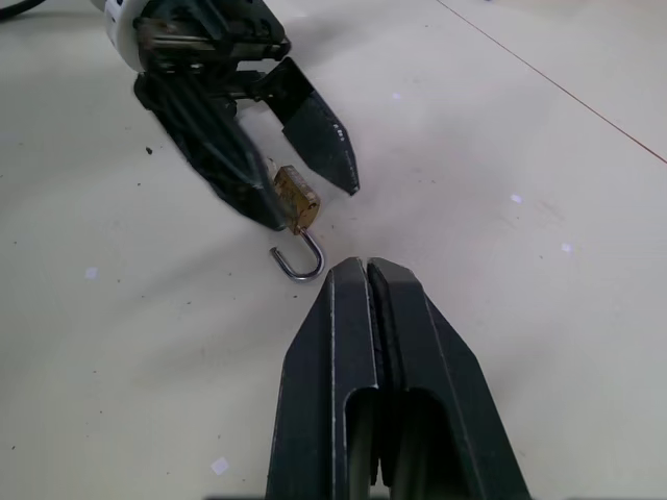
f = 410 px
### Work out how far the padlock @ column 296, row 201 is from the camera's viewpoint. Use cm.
18.3 cm.

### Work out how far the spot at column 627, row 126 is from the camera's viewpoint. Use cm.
24.7 cm.

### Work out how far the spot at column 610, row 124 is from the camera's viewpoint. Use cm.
24.8 cm.

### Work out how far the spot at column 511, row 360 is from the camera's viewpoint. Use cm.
16.5 cm.

